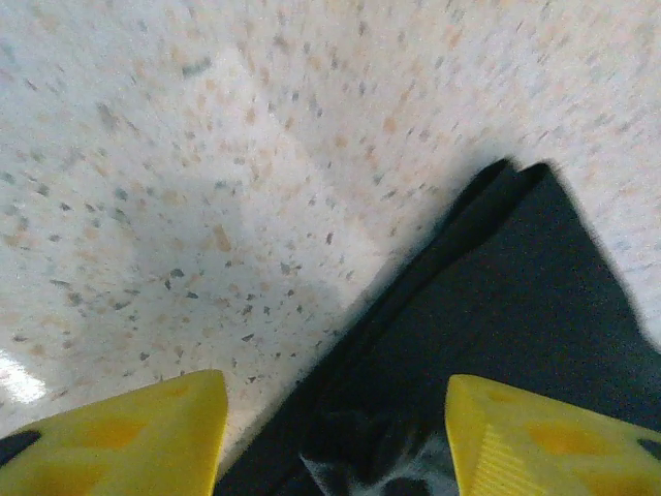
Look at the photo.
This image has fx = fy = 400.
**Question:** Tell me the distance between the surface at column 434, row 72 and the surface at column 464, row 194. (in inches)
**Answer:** 1.6in

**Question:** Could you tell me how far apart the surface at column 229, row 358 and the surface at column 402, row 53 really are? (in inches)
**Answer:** 4.1in

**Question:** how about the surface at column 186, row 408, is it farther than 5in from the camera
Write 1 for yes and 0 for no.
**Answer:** 0

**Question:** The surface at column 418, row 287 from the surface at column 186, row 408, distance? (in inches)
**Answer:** 3.1in

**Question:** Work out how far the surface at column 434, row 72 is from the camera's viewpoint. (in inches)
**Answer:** 5.0in

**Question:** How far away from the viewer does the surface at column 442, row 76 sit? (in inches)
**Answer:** 5.0in

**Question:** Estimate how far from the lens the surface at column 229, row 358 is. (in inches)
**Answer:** 4.4in

